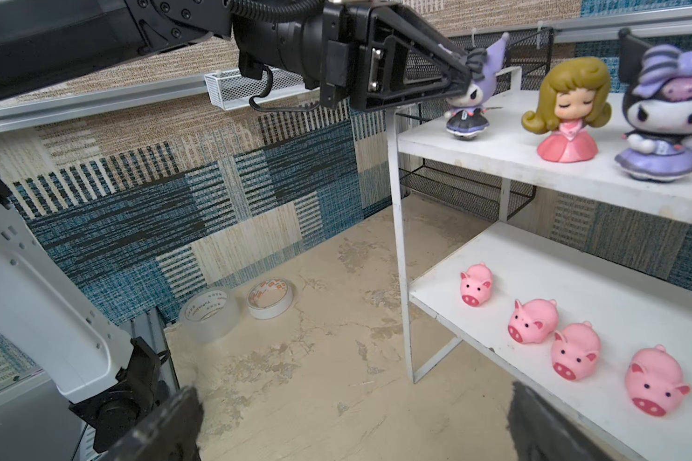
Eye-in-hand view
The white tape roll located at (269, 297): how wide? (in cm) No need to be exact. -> 9 cm
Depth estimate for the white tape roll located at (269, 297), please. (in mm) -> 634 mm
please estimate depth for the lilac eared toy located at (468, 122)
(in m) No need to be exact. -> 0.25 m
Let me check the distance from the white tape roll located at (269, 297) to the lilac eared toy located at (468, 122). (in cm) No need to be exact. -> 51 cm
